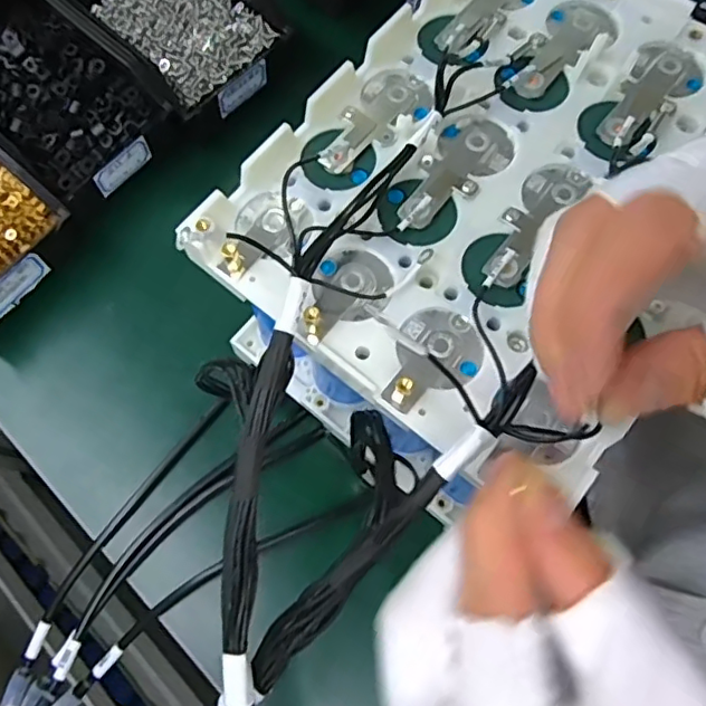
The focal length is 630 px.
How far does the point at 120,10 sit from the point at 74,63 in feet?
0.219

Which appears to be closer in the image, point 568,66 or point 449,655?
point 449,655

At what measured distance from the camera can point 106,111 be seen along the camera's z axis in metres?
0.399

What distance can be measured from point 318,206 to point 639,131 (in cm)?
14.0

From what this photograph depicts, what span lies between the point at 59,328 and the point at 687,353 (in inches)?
14.54

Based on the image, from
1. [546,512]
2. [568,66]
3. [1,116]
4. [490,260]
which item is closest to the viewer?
[546,512]

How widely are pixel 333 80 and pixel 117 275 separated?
239 mm

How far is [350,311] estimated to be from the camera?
247 millimetres

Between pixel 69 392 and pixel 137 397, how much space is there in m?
0.044

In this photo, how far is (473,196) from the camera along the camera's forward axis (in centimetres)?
26.3

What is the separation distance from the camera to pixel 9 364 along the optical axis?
1.268ft

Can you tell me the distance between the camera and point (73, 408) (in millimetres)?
391

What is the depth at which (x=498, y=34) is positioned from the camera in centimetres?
28.8

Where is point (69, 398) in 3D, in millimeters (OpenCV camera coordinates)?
(-184, 29, 393)

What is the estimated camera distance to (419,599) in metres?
0.174

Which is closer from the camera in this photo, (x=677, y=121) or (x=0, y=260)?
(x=677, y=121)

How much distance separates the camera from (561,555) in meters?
0.175

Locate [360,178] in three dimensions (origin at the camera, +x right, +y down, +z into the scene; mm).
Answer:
(3, -76, 269)

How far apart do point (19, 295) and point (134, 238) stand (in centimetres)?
9.7

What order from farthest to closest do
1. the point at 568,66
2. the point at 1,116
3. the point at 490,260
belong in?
the point at 1,116
the point at 568,66
the point at 490,260

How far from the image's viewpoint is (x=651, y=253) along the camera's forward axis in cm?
15.0

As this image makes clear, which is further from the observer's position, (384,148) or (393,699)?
(384,148)

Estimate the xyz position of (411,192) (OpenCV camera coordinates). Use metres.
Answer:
(0.024, -0.069, 0.267)
